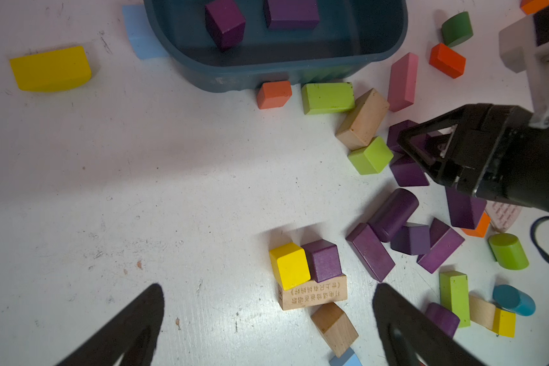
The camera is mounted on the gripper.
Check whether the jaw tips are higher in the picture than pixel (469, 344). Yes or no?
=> Yes
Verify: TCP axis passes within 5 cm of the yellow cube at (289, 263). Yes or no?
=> No
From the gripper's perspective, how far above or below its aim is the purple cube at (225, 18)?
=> 11.9 cm up
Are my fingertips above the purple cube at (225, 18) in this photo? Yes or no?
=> No
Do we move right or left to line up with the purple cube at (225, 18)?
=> Left
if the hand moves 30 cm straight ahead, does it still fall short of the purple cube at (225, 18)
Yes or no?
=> No
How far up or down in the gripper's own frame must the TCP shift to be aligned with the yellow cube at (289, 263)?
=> 7.4 cm down
